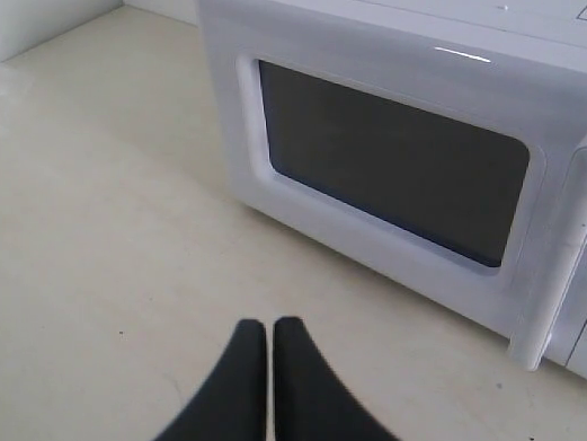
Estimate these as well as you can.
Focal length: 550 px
Operator: please estimate depth for the spot at pixel (347, 131)
Tell me briefly.
Robot: The spot at pixel (347, 131) is at a depth of 0.448 m.
Operator: please estimate depth for the upright white bar handle seen at (571, 245)
Tell me briefly.
Robot: The upright white bar handle seen at (571, 245) is at a depth of 0.328 m.
Operator: please estimate depth for the spot at pixel (334, 273)
Tell me briefly.
Robot: The spot at pixel (334, 273) is at a depth of 0.545 m.
Operator: please estimate depth for the spot at pixel (445, 282)
Tell me briefly.
Robot: The spot at pixel (445, 282) is at a depth of 0.465 m.
Operator: please estimate depth for the spot at pixel (239, 152)
Tell me briefly.
Robot: The spot at pixel (239, 152) is at a depth of 0.553 m.
Operator: please estimate depth for the spot at pixel (536, 143)
Tell me briefly.
Robot: The spot at pixel (536, 143) is at a depth of 0.341 m.
